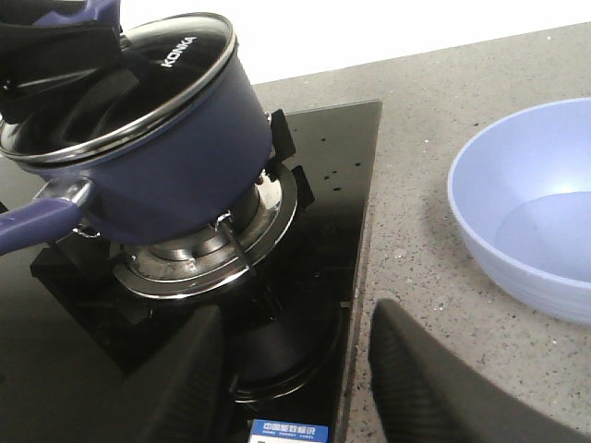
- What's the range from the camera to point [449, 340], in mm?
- 275 mm
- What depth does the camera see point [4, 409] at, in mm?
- 330 mm
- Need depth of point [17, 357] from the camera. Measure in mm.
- 366 mm
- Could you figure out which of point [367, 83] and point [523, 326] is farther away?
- point [367, 83]
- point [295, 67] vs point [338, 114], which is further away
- point [295, 67]
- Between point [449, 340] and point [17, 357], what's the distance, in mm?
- 333 mm
